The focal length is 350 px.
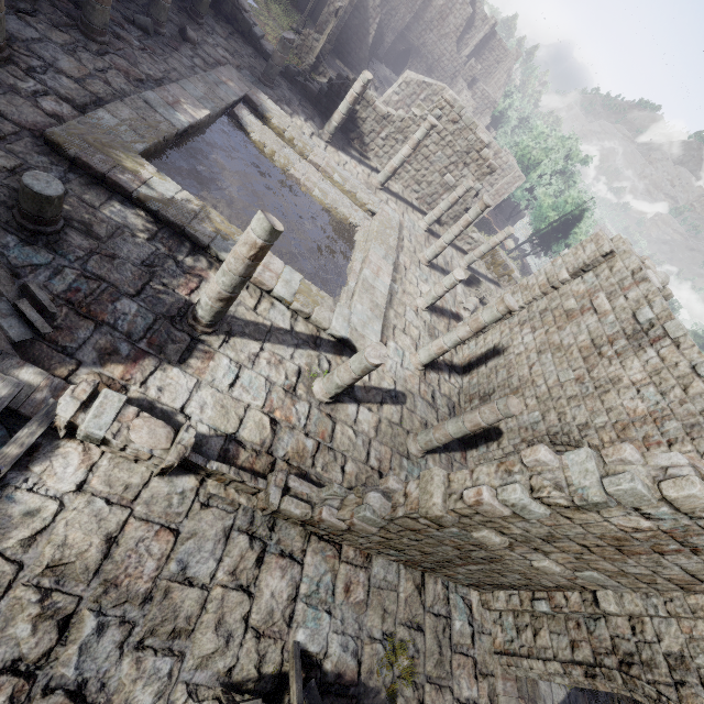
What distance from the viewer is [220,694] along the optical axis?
512 cm

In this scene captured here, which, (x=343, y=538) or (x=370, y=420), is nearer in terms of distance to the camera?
(x=343, y=538)

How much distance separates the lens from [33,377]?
5.48m

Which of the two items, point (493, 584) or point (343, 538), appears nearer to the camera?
point (343, 538)

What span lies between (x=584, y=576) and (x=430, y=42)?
170ft

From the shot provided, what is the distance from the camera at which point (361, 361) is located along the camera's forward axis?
8.02 metres

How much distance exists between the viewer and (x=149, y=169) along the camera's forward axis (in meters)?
8.85

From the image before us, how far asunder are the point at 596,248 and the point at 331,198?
1045 centimetres

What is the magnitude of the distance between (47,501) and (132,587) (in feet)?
5.76

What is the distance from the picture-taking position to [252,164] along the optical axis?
12.9m

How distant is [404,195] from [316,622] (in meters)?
20.3

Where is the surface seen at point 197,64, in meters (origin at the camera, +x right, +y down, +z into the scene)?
(-5.88, -10.94, 13.39)

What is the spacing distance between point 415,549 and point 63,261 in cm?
902

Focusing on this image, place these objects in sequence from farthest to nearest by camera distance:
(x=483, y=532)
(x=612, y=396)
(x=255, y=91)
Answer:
(x=255, y=91) → (x=612, y=396) → (x=483, y=532)

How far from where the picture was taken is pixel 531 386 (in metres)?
11.9

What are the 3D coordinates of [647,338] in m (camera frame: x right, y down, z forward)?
(8.19, -0.38, 9.76)

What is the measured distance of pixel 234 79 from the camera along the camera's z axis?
13977 mm

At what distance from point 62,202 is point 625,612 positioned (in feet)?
44.3

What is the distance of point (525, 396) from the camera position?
39.0 ft

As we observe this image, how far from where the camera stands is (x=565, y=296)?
12703 millimetres

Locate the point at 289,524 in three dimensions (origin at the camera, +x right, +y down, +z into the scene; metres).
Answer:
(-1.26, 3.50, 7.15)

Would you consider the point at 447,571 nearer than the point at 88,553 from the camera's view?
No

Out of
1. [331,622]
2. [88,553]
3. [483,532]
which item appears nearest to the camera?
[88,553]
